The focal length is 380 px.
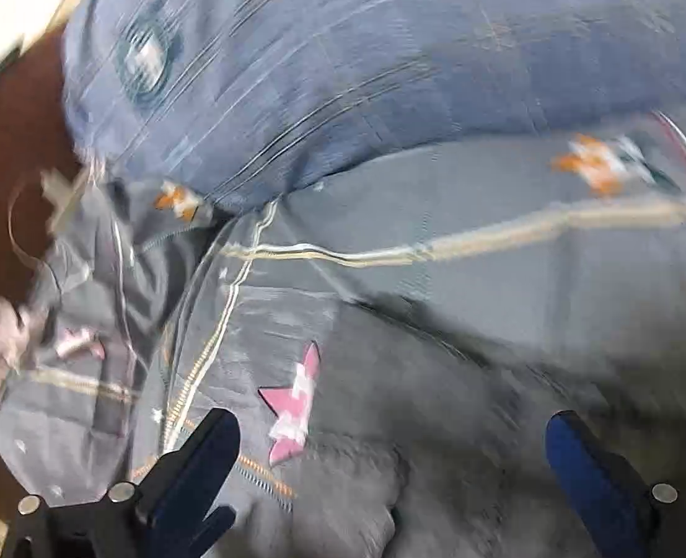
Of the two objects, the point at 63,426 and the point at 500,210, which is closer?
the point at 500,210

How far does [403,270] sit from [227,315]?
18.1 cm

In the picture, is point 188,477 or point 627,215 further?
point 627,215

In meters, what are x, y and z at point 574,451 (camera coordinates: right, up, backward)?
(0.058, -0.044, -0.078)

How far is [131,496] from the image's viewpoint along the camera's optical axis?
2.49 inches

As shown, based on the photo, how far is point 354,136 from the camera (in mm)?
387

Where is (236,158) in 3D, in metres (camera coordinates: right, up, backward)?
(-0.134, 0.150, -0.450)

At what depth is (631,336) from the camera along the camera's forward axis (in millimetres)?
162

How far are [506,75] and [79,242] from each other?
561mm

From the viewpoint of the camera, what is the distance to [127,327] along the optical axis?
0.419 m

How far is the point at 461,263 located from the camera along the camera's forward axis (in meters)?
0.251

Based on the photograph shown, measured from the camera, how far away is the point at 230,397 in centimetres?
30.2

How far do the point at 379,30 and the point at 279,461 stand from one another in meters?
0.357

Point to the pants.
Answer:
(444, 516)

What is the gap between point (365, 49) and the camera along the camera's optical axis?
305mm

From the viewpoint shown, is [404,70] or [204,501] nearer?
[204,501]

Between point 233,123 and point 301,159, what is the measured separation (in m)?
0.092

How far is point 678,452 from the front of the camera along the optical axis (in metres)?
0.117
